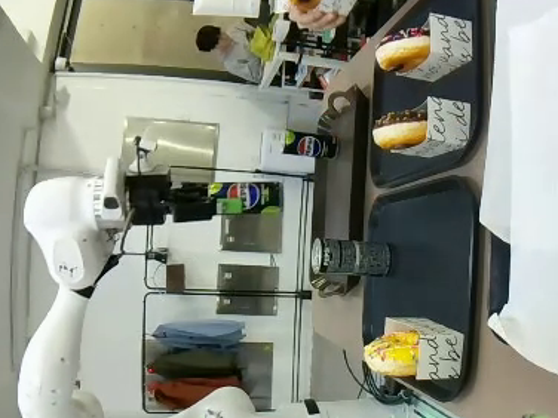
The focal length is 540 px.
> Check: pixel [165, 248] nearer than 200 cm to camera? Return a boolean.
false
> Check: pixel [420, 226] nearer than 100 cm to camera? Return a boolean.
true
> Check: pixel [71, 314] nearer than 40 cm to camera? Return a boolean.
false
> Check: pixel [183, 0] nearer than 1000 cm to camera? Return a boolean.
true
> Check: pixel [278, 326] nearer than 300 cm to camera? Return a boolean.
false
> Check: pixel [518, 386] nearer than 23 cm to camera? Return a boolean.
false
